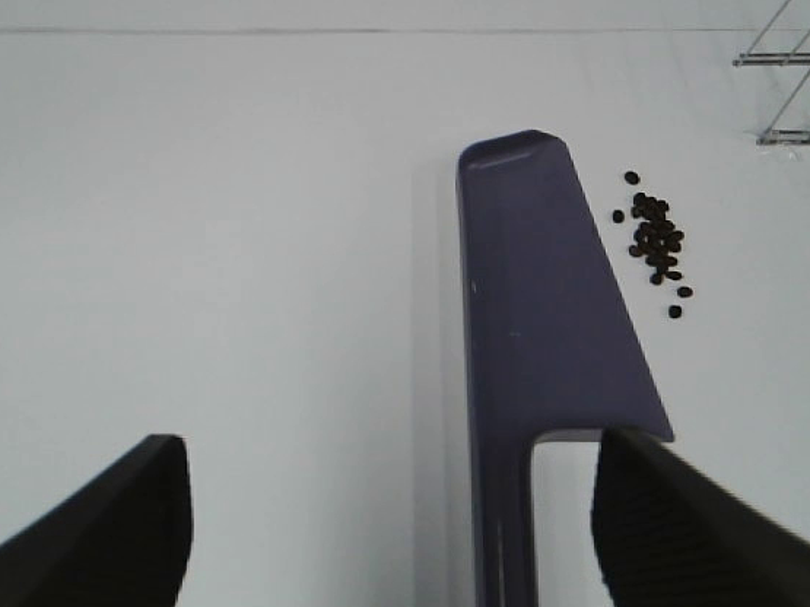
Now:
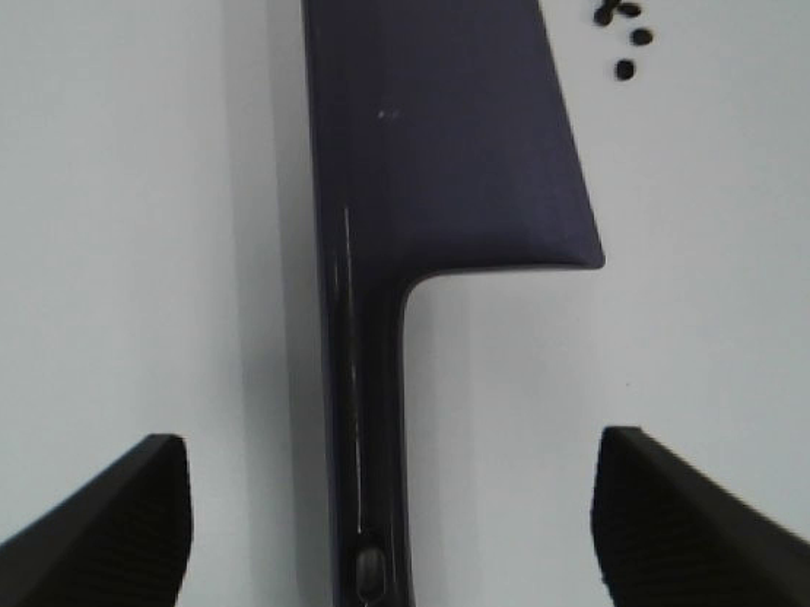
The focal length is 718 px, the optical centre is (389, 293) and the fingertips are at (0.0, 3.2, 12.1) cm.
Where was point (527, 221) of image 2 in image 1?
[613, 400]
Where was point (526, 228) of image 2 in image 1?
[613, 405]
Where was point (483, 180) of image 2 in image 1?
[582, 380]
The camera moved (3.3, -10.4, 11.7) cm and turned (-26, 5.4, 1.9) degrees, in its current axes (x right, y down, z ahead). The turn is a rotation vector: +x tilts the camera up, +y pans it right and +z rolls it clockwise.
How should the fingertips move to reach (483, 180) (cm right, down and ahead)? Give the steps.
In image 1: (582, 380)
Lens distortion: small
Corrected for the turn = (582, 380) rotated by (26, -5.4, -1.9) degrees = (515, 40)
Disparity in y = 40 − 180 = -140 px
Pixels from centre = 40 − 293 = -253 px
Depth = (focal length × move down − pixels from centre × move ahead) ÷ disparity = (718 × (-10.4) − (-253) × 11.7) ÷ (-140) = (-7467.2 − (-2960.1)) ÷ (-140) = -4507.1 ÷ (-140) = 32.2 cm
Right of the camera = (x − centre x) × depth ÷ focal length = (483 − 389) × 32.2 ÷ 718 = 4.2 cm
Down from the camera = (y − centre y) × depth ÷ focal length = (180 − 293) × 32.2 ÷ 718 = -5.1 cm
Offset = (right, down, depth) − fingertips = (4.2, -5.1, 32.2) − (0.0, 3.2, 12.1) = (4.2, -8.3, 20.1) cm
Between the fingers? no
